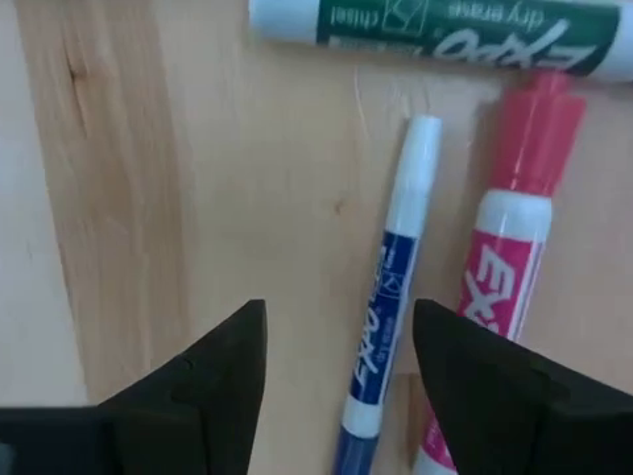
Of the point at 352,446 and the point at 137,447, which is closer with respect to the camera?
the point at 137,447

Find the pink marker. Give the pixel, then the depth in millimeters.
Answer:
[496, 297], 107 millimeters

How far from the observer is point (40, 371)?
130mm

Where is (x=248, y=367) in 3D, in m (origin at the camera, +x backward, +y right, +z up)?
(-0.082, -0.013, -0.025)

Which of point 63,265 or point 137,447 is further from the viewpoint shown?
point 63,265

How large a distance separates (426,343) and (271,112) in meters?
0.070

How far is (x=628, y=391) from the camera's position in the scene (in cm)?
12.5

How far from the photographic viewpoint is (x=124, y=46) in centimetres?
11.2

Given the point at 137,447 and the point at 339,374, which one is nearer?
the point at 137,447

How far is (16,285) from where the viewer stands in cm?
12.5

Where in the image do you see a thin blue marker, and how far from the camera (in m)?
(384, 359), 0.117 m

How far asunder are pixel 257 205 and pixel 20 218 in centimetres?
7.1

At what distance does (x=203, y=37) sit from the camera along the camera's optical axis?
0.364 feet

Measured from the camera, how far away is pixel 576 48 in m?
0.096

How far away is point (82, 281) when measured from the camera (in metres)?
0.124

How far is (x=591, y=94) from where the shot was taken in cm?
11.1

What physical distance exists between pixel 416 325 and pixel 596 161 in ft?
0.212

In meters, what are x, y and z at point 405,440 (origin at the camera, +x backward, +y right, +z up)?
(-0.130, 0.027, -0.062)
